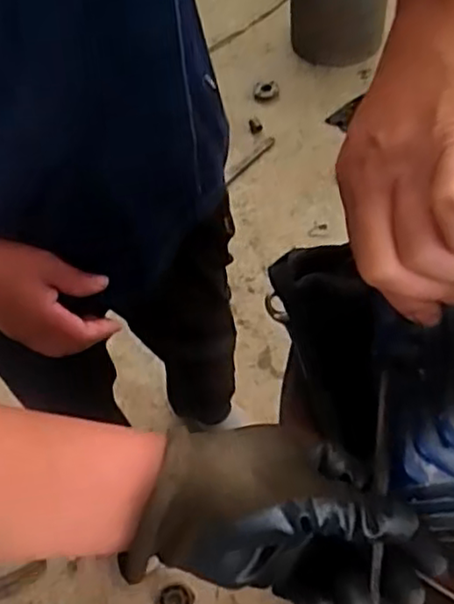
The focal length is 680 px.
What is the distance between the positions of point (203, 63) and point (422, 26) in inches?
17.55

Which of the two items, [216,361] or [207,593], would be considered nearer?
[216,361]

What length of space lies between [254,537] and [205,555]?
32 millimetres

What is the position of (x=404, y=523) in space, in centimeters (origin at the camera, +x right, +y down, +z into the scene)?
(9.7, 12.1, 37.6)

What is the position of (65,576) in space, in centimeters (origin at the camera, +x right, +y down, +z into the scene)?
(-34.5, 58.5, 144.9)

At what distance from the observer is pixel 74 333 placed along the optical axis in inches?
25.62

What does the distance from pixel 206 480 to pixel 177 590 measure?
1.173 m

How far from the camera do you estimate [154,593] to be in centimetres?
142.2

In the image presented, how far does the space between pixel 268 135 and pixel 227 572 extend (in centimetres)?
182.2

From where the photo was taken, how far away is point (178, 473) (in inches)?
14.20

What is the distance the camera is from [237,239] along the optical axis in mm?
1919

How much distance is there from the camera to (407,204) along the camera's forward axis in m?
0.314

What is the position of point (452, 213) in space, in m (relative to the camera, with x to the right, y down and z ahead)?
(0.094, -0.037, 0.287)

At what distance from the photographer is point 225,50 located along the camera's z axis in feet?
7.441

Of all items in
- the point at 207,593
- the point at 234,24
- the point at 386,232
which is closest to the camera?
the point at 386,232

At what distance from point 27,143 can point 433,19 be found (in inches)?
15.80

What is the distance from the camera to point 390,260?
31.9 centimetres

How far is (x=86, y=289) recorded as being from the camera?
2.187 feet

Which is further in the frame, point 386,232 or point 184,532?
point 184,532

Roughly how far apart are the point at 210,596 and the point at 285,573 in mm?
1104

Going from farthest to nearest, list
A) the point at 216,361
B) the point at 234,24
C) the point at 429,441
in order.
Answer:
the point at 234,24, the point at 216,361, the point at 429,441

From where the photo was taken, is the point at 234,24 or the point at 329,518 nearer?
the point at 329,518

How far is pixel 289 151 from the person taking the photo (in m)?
2.050
